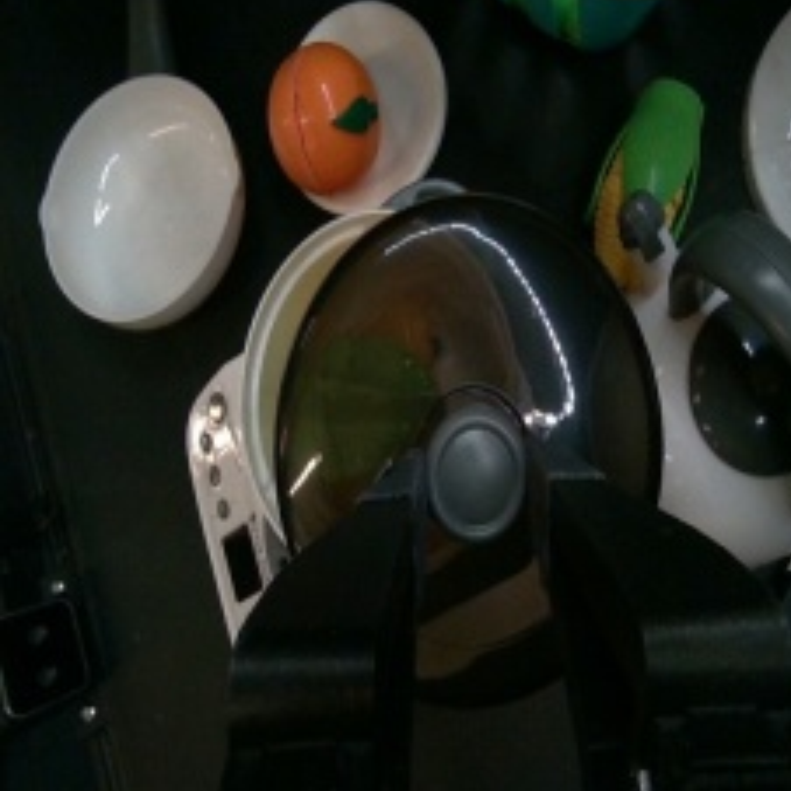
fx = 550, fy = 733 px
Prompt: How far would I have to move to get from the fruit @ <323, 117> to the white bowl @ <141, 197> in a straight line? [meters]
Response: 0.142 meters

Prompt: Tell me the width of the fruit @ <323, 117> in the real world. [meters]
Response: 0.053 meters

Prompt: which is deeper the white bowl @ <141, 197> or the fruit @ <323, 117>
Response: the white bowl

